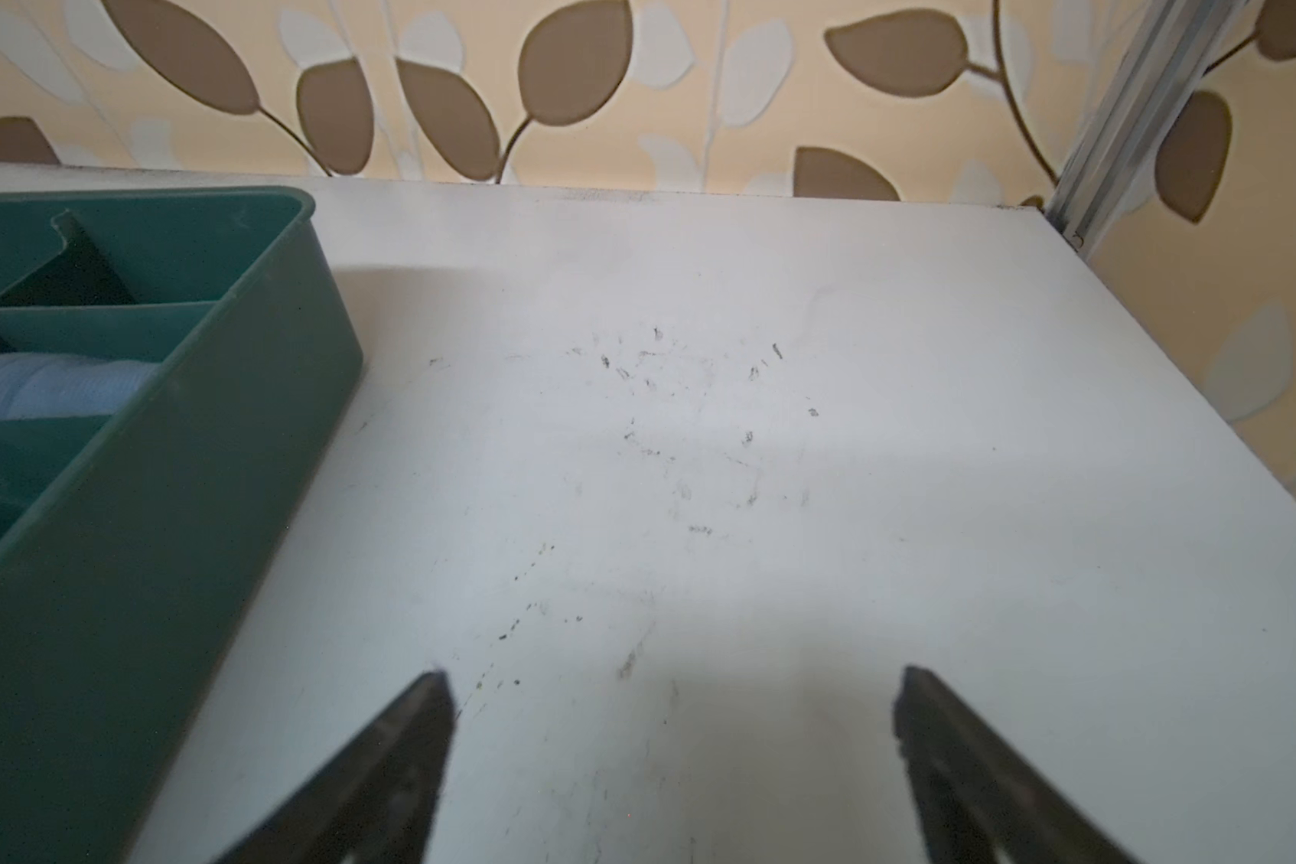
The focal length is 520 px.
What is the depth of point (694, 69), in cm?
41.0
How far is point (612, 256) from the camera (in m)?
0.367
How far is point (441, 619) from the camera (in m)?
0.188
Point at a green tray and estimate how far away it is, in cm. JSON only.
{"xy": [160, 557], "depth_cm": 15.3}
